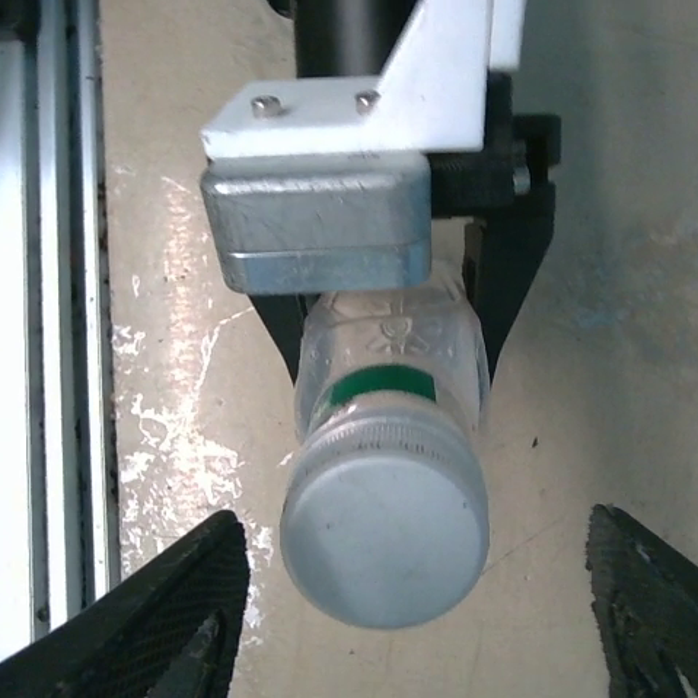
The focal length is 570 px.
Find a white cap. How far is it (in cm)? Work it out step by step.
Pixel: (383, 534)
Endpoints: (384, 400), (384, 627)
Span in pixels = 627 − 400 = 227 px
Physical span ≈ 4.3 cm
Distance = focal length × physical span ÷ span in pixels = 570 × 4.3 ÷ 227 = 10.8 cm
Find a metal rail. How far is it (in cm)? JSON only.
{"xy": [26, 468], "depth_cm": 29.6}
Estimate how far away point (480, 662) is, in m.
0.289
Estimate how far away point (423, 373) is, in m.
0.139
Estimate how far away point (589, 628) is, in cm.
29.1
